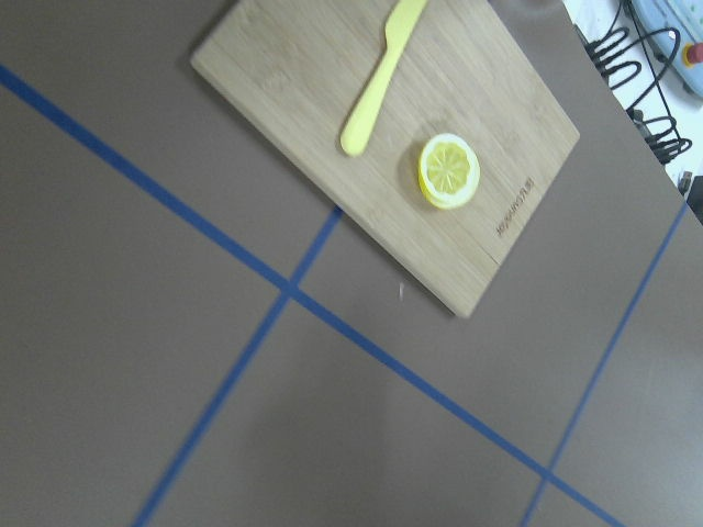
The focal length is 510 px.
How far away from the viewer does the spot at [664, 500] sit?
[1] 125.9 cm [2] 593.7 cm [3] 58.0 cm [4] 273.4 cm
3
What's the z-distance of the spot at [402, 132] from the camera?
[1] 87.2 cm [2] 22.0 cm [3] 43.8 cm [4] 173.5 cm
3
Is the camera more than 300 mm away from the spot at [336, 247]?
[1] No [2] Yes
2
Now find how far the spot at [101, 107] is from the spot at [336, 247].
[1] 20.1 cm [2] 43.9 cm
1
